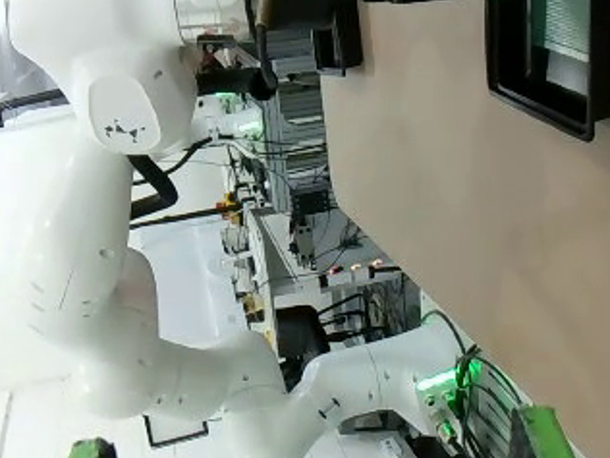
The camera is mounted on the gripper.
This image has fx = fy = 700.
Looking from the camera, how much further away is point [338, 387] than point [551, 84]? Point [338, 387] is farther by 57.1 centimeters.
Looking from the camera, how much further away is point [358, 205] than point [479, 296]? Point [358, 205] is farther by 36.9 centimeters.
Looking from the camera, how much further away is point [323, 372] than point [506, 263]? Point [323, 372] is farther by 44.6 centimeters.
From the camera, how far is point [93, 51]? The depth is 45.0 centimeters.
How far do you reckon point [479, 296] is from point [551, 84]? approx 26.1 centimeters
